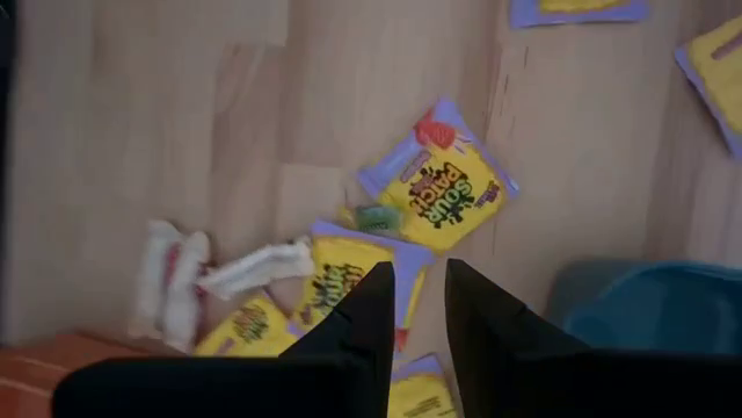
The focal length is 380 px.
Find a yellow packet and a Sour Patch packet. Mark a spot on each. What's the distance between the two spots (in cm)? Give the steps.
Yellow packet: pixel (253, 334), depth ≈ 24.4 cm
Sour Patch packet: pixel (438, 179), depth ≈ 24.0 cm
Difference in the image plane ≈ 15.6 cm
Depth difference = 24.4 - 24.0 = 0.4 cm
Distance = sqrt(difference in the image plane^2 + depth difference^2) = sqrt(15.6^2 + 0.4^2) = 15.6 cm
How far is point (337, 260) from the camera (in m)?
0.244
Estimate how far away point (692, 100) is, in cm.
24.1
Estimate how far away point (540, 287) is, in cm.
25.0
